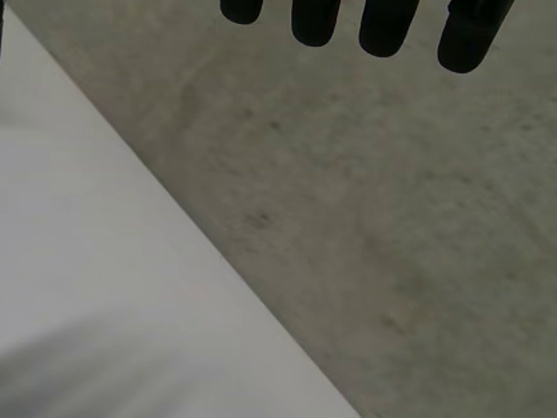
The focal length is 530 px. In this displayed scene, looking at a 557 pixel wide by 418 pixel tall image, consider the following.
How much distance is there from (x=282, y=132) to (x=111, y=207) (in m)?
0.254

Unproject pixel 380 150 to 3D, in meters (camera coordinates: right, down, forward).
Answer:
(0.121, -0.071, 0.658)

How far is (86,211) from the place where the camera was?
1.549ft

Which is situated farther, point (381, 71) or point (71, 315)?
point (381, 71)

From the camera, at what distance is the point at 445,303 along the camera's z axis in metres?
0.648

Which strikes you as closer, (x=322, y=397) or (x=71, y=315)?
(x=71, y=315)

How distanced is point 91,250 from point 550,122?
510 millimetres

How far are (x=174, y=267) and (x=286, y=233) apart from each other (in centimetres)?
18.7

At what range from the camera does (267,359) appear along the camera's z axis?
0.563 meters

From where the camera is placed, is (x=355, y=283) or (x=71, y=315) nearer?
(x=71, y=315)

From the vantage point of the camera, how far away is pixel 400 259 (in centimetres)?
65.7

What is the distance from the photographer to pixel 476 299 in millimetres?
640

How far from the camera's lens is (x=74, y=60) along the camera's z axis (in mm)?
743

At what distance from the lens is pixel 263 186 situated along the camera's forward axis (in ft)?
2.264

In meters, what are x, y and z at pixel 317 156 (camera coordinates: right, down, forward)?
(0.047, -0.065, 0.674)

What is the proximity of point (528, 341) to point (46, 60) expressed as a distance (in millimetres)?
711

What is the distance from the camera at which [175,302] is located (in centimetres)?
48.6

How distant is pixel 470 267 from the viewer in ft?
2.102

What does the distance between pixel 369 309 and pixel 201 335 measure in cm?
26.3

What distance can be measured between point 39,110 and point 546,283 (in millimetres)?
600

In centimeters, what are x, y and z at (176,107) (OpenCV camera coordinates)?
(-13.8, -13.8, 71.2)
